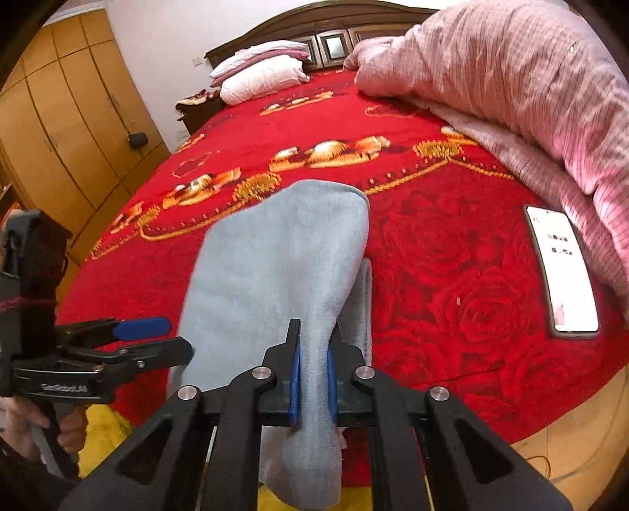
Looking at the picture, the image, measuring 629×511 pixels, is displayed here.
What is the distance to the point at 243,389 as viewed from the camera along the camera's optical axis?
0.066 metres

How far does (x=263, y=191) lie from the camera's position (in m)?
0.341

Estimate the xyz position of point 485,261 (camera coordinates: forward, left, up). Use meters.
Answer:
(0.181, -0.154, 0.002)

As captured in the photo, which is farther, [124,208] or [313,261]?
[124,208]

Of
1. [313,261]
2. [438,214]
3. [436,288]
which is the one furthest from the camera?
[438,214]

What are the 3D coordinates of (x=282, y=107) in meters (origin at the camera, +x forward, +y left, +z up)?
(0.767, 0.124, 0.590)

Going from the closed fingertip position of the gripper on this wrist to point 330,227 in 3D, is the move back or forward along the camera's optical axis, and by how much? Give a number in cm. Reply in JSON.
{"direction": "forward", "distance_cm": 2.1}

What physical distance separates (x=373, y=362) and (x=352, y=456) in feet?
0.230

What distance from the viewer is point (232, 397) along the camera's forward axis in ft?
0.202

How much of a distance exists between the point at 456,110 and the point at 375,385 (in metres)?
0.507

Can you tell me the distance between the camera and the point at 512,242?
0.597ft

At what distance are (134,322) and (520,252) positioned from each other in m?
0.366

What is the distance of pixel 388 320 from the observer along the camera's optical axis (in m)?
0.175

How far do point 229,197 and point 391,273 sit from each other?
0.933 feet

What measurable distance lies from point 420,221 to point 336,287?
0.523 ft

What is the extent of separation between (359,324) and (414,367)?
0.170 feet

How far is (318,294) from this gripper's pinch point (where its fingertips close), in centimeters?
2.9

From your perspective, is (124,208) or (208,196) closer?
(208,196)

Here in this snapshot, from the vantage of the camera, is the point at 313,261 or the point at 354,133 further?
the point at 354,133

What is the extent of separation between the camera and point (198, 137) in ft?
2.982

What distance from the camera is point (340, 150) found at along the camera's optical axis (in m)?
0.368

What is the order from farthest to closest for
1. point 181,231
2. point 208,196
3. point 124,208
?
point 124,208 > point 208,196 > point 181,231

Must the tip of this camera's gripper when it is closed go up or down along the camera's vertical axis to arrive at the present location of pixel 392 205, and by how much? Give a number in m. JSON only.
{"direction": "up", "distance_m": 0.101}

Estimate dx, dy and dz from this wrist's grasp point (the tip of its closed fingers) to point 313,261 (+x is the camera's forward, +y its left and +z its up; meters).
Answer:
(0.003, 0.002, 0.038)

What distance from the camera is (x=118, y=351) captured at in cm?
9.9

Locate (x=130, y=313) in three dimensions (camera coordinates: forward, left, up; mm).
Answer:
(255, 254, -68)

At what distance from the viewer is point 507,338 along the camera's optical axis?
135 mm
